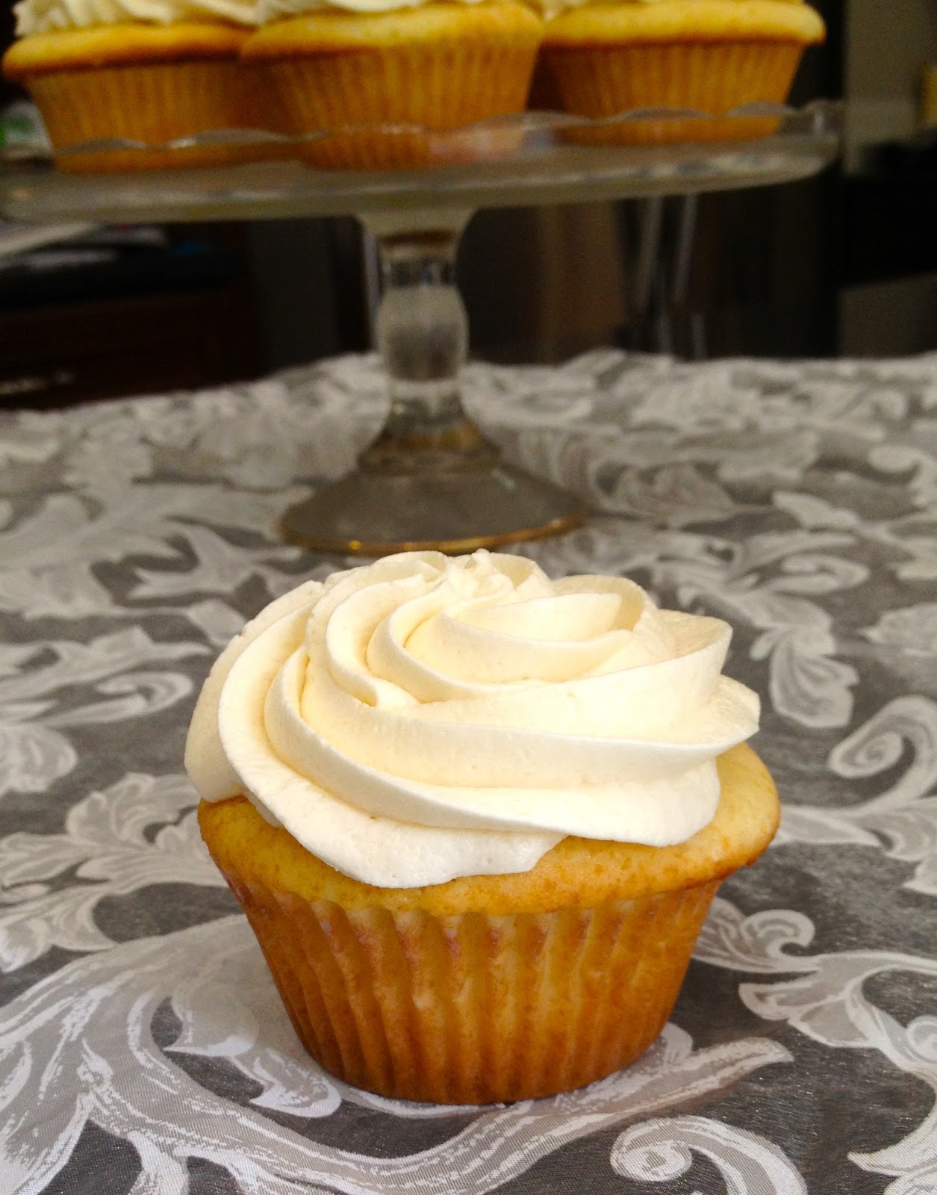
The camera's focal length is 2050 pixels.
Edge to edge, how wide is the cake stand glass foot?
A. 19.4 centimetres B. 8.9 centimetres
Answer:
B
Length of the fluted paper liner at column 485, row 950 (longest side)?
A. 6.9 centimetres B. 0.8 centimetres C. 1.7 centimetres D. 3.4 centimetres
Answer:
A
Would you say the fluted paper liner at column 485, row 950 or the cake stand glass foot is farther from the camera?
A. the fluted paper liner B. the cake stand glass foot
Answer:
B
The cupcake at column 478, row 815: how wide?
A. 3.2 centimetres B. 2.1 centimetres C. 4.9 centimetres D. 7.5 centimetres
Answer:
D
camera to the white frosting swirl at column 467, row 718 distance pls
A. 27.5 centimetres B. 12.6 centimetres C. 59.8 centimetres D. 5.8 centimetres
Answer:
A
